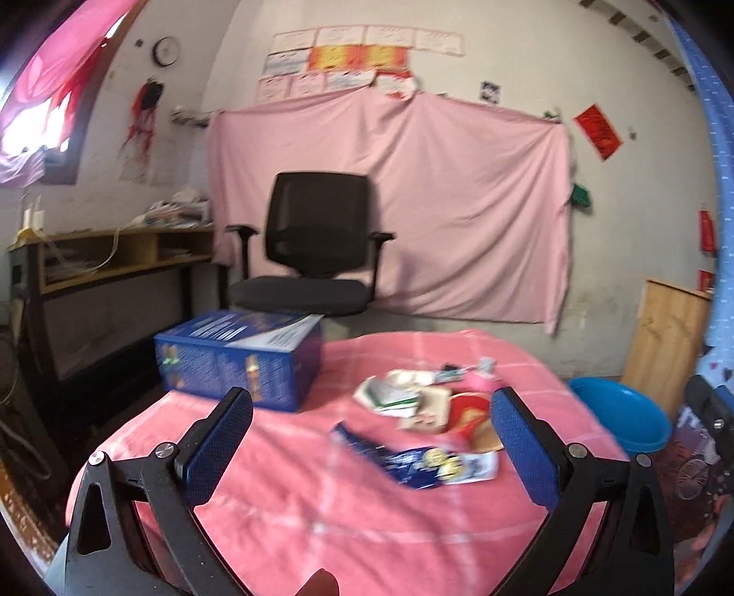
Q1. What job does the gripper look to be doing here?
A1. It looks to be picking up or tidying the small items and wrappers piled on the table.

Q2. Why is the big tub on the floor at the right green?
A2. It isn't green; the tub on the floor at the right is blue.

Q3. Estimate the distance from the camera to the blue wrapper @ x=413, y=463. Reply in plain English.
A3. The camera is separated from the blue wrapper @ x=413, y=463 by 8 inches.

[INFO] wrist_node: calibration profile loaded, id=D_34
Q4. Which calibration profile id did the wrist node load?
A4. The wrist node loaded calibration profile D_34.

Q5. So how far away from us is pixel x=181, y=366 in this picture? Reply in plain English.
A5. The estimated depth of pixel x=181, y=366 from the camera is 11 inches.

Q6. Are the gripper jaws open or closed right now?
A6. The jaws are open, with a wide gap between the two pads.

